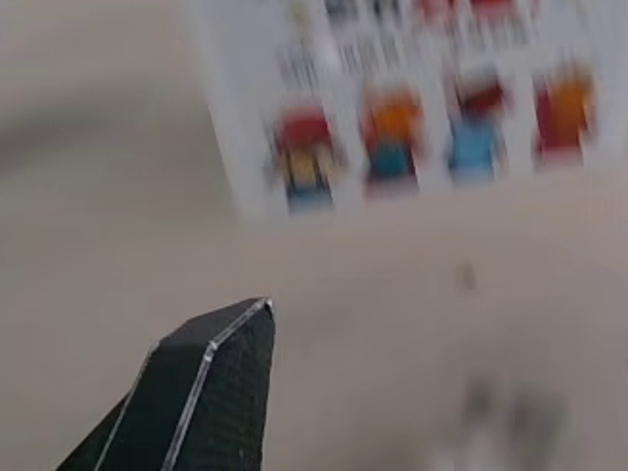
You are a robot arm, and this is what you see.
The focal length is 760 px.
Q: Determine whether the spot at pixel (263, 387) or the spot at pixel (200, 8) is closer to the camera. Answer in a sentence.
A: It looks like the spot at pixel (263, 387) is nearer.
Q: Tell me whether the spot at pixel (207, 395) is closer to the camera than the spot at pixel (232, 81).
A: Yes
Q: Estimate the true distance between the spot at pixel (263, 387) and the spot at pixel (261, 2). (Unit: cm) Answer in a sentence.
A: I get 19.6 cm.
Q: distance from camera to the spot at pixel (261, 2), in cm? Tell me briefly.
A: Roughly 26.4 cm from the viewpoint.
